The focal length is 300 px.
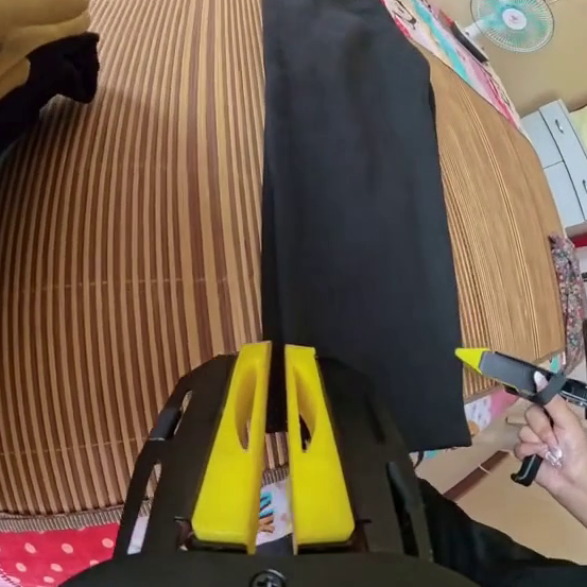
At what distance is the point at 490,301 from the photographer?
460mm

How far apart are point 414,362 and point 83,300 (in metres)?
0.311

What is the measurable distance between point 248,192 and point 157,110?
0.122 metres

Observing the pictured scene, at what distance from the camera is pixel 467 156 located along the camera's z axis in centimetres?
58.2

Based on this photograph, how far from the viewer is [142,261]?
0.206m

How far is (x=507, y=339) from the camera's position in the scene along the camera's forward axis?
1.560 ft

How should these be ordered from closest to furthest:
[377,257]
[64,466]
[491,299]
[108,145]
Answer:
[64,466]
[108,145]
[377,257]
[491,299]

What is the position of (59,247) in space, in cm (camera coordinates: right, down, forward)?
(-16.8, -4.2, 17.8)

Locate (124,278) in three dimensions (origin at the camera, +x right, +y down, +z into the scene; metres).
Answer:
(-0.122, -0.015, 0.196)

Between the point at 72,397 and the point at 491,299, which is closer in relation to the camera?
the point at 72,397

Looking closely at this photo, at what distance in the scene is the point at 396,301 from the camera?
1.012 ft

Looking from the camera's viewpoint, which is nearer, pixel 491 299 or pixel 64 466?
pixel 64 466

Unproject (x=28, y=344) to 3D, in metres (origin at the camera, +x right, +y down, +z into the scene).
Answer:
(-0.182, 0.025, 0.152)

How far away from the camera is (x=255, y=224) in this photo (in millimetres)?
260

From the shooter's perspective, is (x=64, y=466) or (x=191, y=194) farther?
(x=191, y=194)

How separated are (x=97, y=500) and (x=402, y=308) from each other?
32.9 cm

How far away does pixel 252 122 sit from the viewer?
290mm

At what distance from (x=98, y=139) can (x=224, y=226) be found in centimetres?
13.9

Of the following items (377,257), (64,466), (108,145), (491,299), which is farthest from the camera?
(491,299)

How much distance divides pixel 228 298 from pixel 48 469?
18.7cm

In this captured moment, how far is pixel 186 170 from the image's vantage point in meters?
0.240

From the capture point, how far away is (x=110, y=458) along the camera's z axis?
157mm

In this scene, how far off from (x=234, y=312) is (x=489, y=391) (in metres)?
0.410
